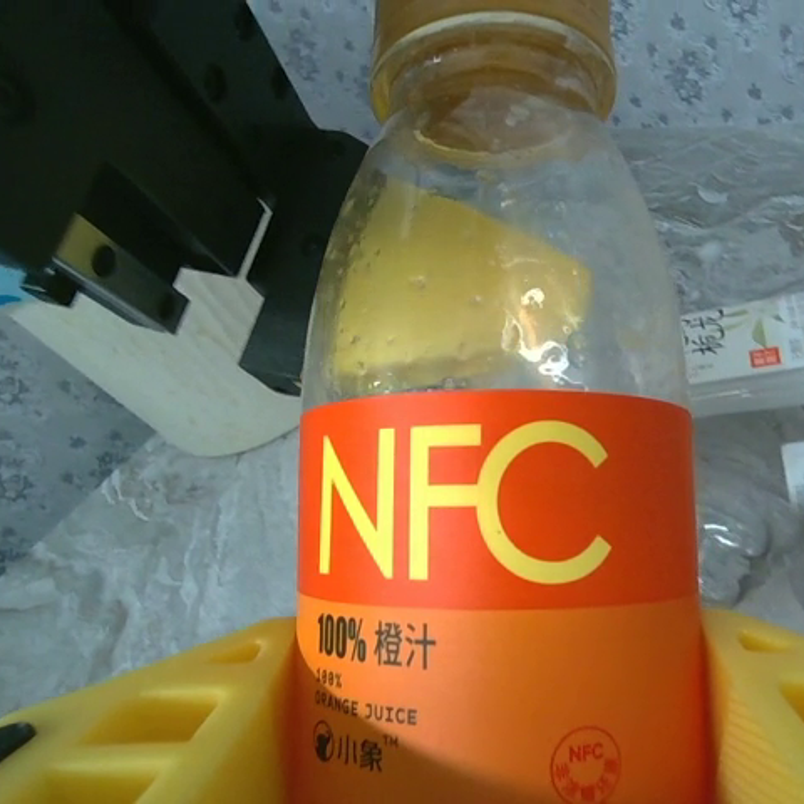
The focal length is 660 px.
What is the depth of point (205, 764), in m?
0.060
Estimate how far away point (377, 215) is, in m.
0.090
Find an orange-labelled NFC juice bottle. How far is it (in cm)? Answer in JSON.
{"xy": [499, 640], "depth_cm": 6.8}
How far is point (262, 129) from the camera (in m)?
0.141
